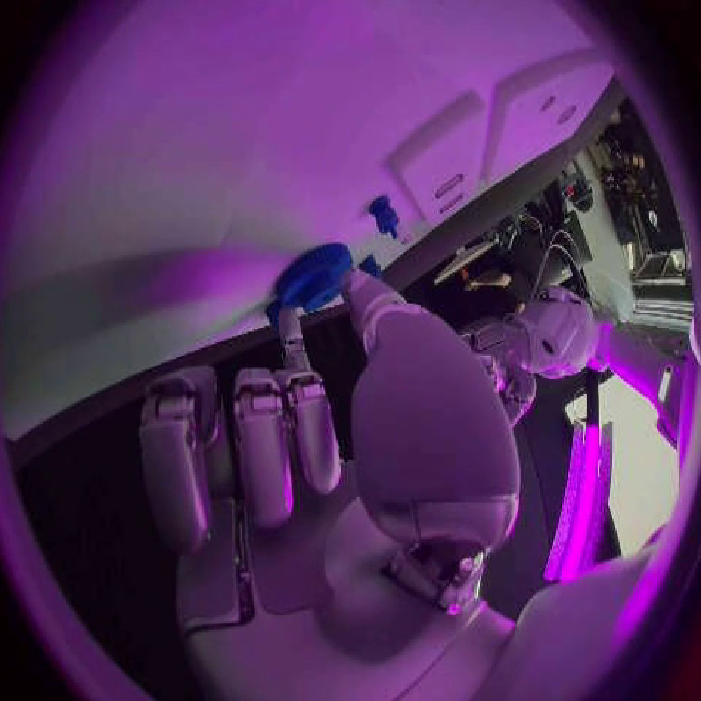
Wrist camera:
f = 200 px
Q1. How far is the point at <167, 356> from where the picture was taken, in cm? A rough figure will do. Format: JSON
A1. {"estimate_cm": 11}

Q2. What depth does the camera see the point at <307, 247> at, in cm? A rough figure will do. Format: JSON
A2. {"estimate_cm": 11}

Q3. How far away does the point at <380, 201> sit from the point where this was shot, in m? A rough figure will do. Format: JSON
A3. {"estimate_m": 0.10}

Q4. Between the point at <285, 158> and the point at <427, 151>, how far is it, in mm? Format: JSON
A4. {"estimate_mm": 66}

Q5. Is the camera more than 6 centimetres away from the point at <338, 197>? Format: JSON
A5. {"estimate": true}

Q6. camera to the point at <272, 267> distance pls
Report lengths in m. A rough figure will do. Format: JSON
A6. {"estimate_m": 0.11}

